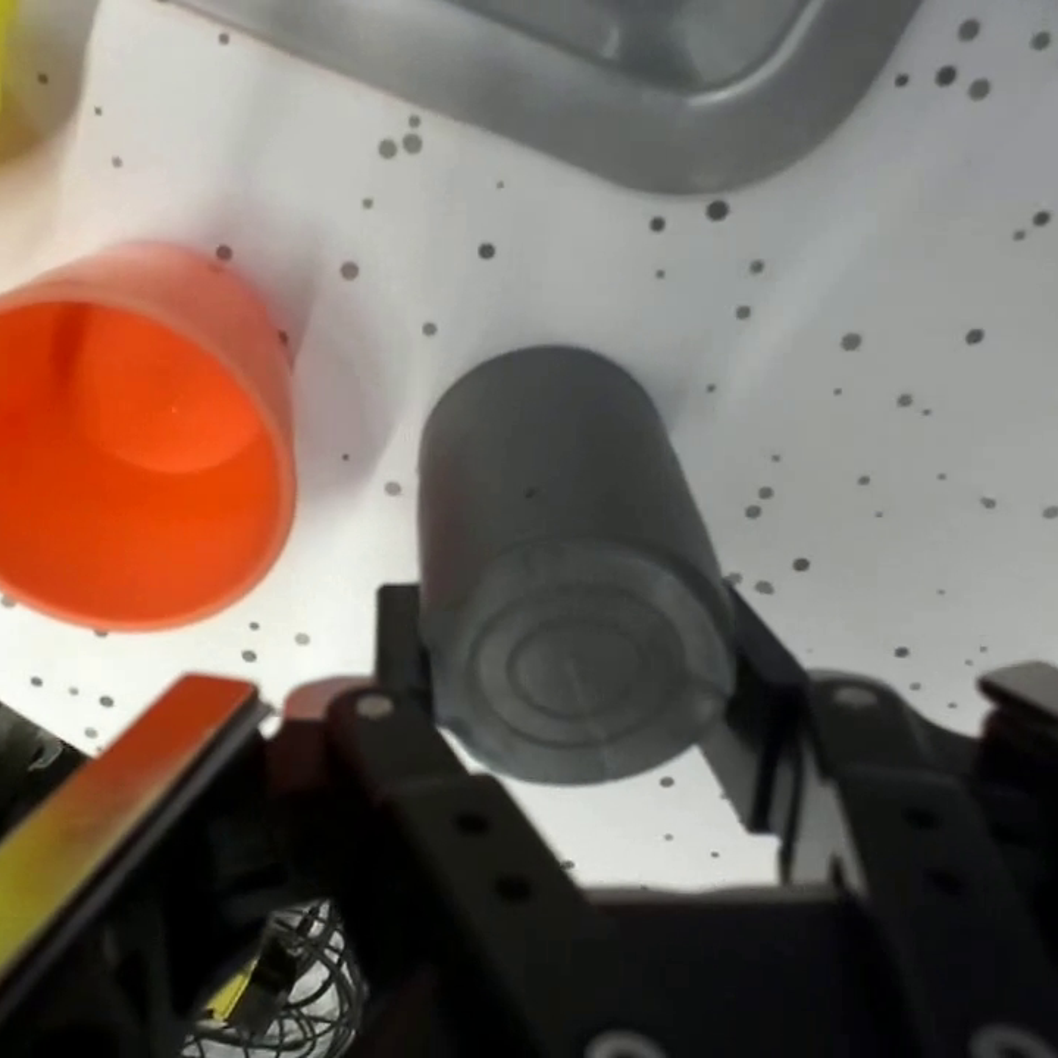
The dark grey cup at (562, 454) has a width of 39 mm.
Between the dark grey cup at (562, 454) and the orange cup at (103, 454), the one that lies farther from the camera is the orange cup.
